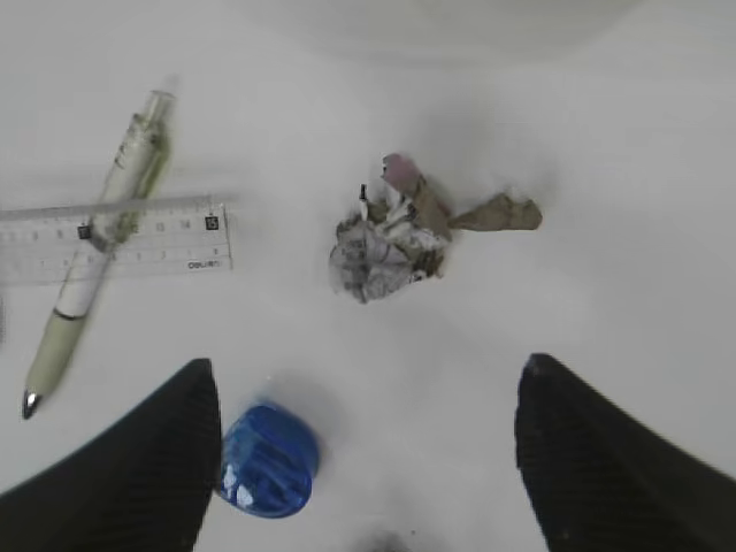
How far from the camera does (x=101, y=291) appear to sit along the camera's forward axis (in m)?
0.230

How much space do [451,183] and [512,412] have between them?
0.302 feet

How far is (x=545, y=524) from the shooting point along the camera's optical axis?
0.105m

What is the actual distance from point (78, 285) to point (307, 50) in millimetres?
126

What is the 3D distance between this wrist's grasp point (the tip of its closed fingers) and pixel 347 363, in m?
0.105

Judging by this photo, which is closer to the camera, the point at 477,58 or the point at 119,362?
the point at 477,58

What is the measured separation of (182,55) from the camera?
0.680 ft

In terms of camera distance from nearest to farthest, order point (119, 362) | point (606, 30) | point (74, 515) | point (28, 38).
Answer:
point (74, 515), point (606, 30), point (28, 38), point (119, 362)

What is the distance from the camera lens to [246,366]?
0.230 meters

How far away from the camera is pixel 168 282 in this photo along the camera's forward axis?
225 millimetres

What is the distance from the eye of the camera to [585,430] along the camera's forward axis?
0.287 ft

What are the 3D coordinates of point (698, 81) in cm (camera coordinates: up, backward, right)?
(5.7, -18.9, 10.9)

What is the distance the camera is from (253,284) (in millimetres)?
222

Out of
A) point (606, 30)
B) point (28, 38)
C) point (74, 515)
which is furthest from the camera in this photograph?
point (28, 38)

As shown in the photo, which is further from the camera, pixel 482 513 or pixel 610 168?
pixel 482 513

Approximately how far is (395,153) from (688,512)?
157mm

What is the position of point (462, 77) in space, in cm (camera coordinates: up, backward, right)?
(6.2, -19.8, 3.2)

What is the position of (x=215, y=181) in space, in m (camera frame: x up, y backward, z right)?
(0.028, -0.215, -0.059)

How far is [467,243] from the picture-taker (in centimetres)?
20.9

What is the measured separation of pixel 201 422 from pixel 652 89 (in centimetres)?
17.6

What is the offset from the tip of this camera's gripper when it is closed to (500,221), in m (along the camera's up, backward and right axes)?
(0.037, -0.082, 0.048)

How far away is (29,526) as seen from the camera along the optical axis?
6.4 cm

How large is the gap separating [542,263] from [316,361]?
0.312ft

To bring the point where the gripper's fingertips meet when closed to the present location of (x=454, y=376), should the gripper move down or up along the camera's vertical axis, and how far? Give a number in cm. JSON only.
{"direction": "down", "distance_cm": 2.2}

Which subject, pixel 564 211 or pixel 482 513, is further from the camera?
pixel 482 513

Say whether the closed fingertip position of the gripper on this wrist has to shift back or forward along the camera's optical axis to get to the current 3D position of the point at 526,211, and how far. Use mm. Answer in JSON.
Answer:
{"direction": "forward", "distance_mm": 75}

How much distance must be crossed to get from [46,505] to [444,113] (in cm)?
16.8
